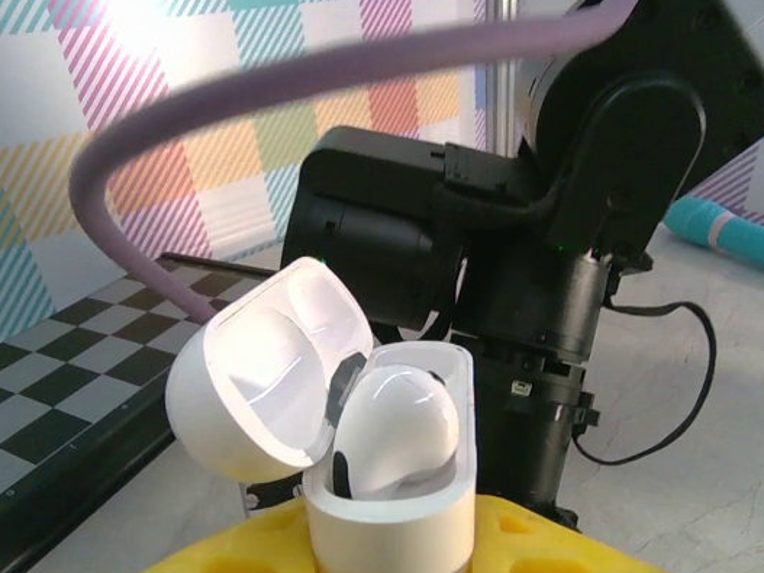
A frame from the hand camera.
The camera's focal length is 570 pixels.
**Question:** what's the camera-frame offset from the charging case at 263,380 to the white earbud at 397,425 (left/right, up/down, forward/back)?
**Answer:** 1.7cm to the right; 0.5cm down; 0.5cm back

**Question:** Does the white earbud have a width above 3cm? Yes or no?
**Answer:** no

